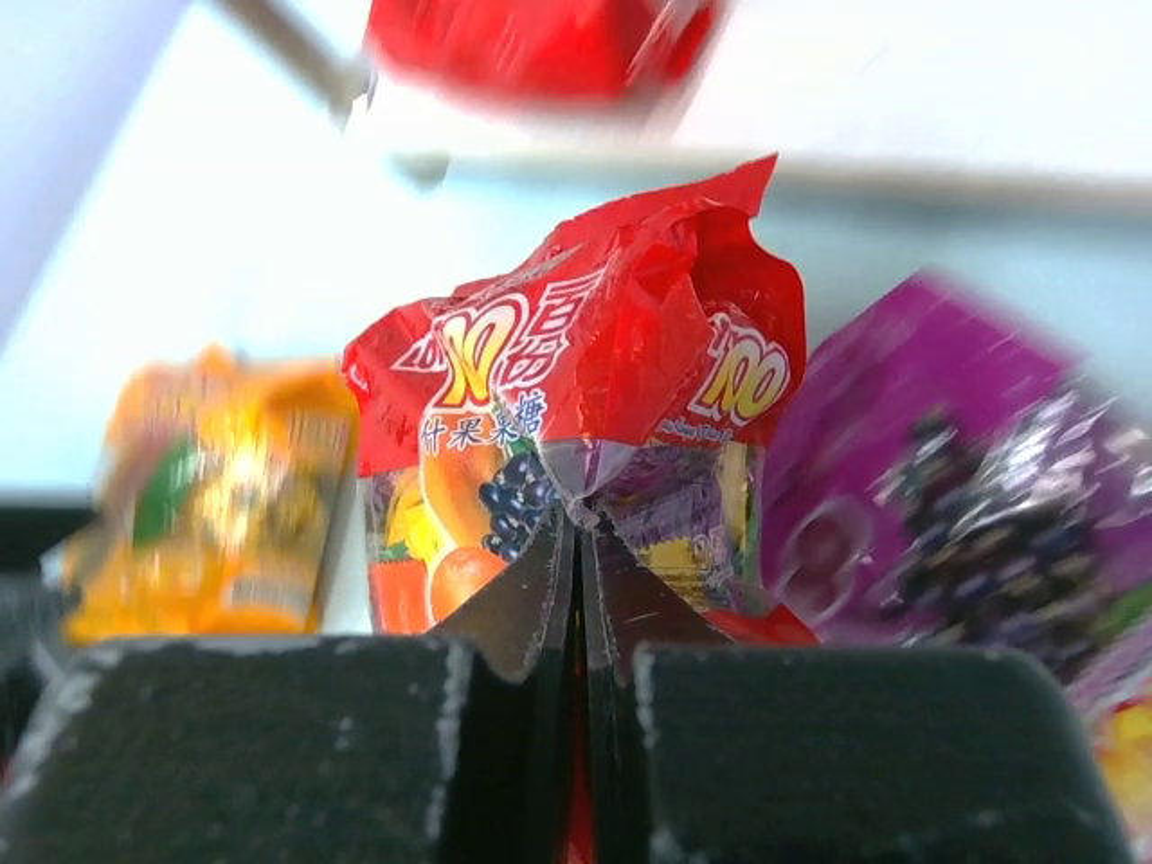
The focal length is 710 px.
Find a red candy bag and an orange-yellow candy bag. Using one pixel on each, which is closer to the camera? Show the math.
Red candy bag: pixel (589, 373), depth ≈ 12.7 cm
Orange-yellow candy bag: pixel (229, 450), depth ≈ 32.8 cm
Comparison: 12.7 < 32.8
Closer to the camera: red candy bag
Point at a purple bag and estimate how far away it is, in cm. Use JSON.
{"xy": [954, 495], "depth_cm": 19.9}
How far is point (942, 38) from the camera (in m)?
0.226
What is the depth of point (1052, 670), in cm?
17.7
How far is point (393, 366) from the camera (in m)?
0.186
